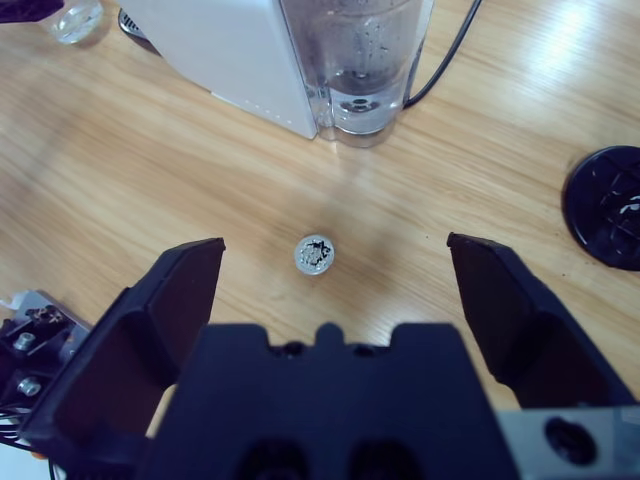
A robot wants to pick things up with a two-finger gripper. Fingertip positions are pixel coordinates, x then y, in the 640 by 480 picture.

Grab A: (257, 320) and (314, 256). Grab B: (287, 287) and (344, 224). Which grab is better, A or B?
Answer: B

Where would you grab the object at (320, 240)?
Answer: [[296, 280], [336, 233]]

